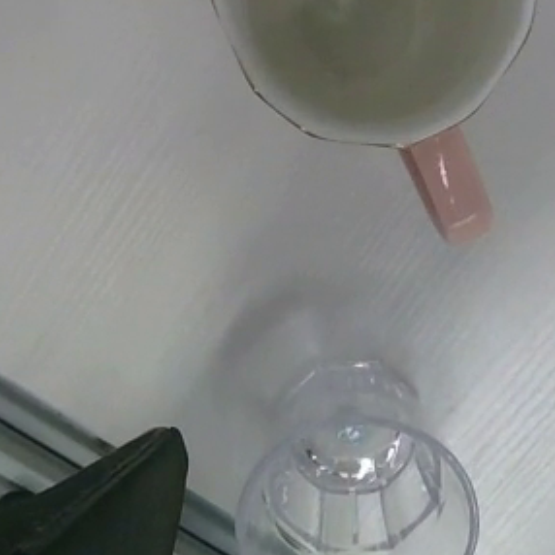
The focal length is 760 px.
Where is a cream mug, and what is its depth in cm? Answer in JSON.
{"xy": [375, 2], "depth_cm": 28.7}
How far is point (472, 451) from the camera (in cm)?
35.2
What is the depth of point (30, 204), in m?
0.312
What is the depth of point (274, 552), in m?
0.364
